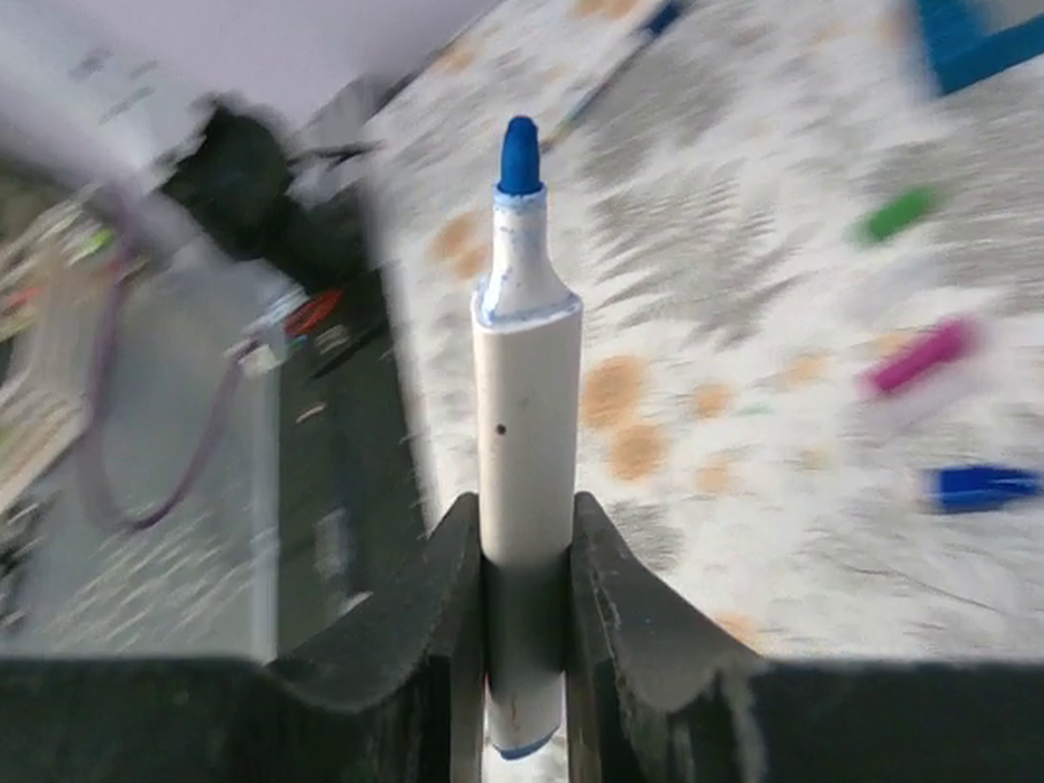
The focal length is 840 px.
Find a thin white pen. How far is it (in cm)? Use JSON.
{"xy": [526, 308], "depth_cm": 10.1}
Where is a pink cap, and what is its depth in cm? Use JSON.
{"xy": [948, 339], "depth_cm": 30.1}
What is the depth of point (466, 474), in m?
0.44
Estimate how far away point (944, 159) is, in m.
0.35
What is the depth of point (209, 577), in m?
0.54
